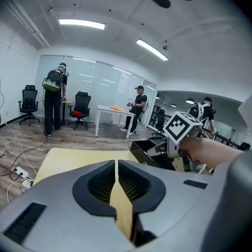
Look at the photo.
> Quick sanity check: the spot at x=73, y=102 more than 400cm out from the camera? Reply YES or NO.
NO
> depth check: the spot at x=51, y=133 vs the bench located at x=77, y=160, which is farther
Farther: the spot at x=51, y=133
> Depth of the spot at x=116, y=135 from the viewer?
Around 223cm.
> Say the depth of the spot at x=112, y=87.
Estimated at 264cm.
